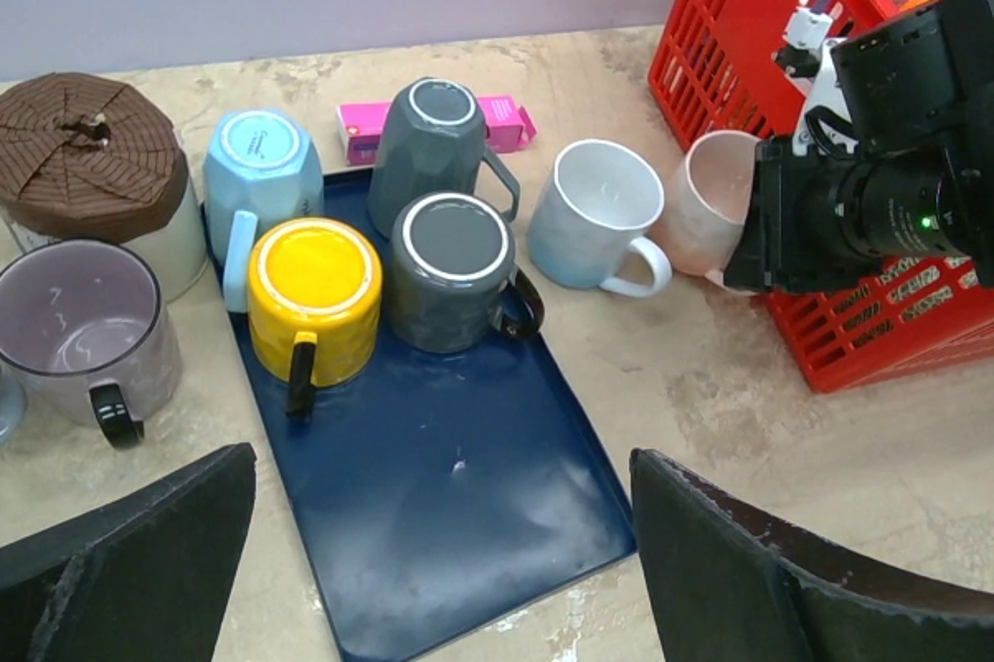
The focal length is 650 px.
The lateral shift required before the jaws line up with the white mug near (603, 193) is 116 mm right.
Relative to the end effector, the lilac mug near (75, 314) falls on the left.
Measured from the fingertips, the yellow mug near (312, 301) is 260 mm away.
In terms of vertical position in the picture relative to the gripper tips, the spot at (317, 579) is further down.
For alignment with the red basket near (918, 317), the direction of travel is right.
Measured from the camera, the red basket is 427 mm away.
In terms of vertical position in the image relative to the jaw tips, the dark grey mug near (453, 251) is further up.
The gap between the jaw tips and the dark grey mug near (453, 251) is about 288 mm.
